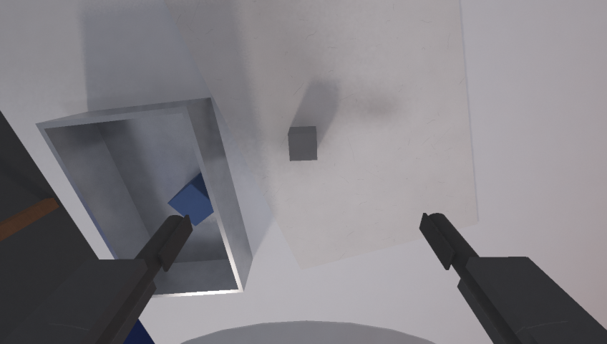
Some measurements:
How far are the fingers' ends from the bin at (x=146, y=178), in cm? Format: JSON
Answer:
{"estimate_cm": 25.3}
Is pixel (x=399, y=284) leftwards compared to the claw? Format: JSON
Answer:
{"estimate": false}
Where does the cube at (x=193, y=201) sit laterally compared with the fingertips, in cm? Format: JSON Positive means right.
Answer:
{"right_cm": -11.6}
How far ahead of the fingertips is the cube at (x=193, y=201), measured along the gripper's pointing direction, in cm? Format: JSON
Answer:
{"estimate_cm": 11.8}
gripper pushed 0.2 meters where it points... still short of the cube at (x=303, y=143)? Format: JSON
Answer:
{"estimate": false}
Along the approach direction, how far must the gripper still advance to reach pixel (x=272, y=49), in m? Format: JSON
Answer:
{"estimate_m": 0.162}
